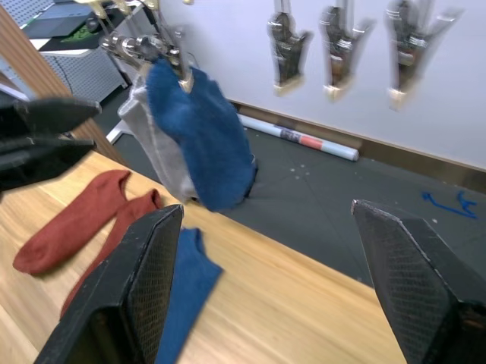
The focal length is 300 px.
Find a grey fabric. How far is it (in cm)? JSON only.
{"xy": [162, 151], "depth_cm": 34.7}
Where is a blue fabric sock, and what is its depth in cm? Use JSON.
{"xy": [200, 119], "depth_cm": 28.5}
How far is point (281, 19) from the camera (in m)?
0.185
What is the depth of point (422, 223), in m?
0.077
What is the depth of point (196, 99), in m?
0.278
